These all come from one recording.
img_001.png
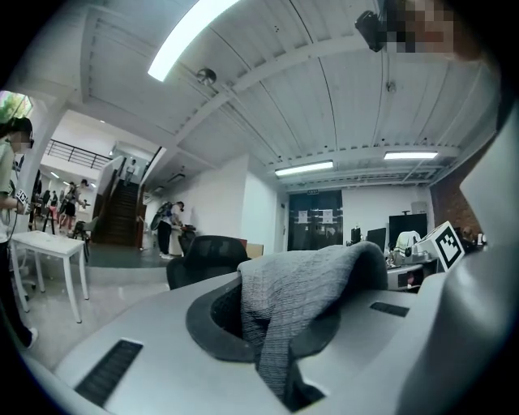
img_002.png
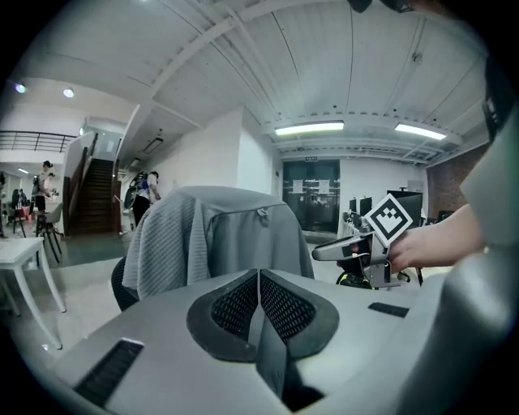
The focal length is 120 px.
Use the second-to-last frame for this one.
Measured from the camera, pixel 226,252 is 68 cm away.
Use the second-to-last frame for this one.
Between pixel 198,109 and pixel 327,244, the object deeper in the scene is pixel 327,244.
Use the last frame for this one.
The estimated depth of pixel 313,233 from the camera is 385 cm.
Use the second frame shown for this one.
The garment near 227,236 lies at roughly 24 cm from the camera.
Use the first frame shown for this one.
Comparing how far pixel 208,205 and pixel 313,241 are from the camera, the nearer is pixel 208,205.
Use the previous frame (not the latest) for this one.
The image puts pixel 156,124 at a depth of 167 cm.
